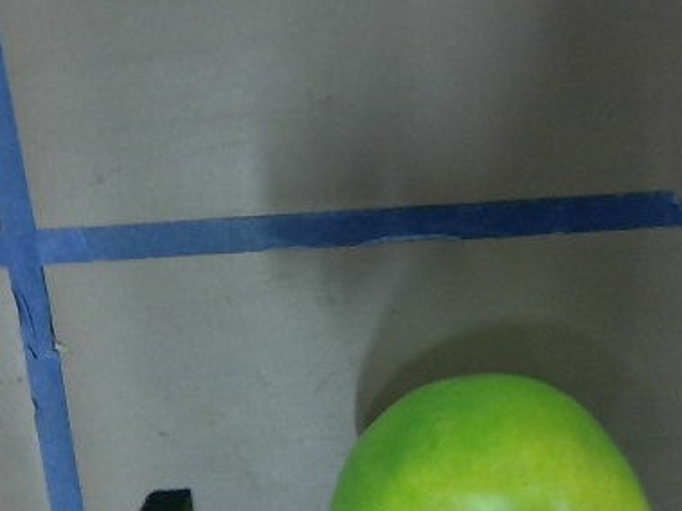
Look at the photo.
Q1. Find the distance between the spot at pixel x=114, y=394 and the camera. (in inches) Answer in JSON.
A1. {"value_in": 10}

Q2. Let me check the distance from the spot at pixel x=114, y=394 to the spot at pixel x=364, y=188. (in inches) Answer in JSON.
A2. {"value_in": 4}

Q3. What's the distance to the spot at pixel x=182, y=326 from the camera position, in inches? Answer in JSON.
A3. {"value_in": 9}

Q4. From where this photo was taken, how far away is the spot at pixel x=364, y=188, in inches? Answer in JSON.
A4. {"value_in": 9}

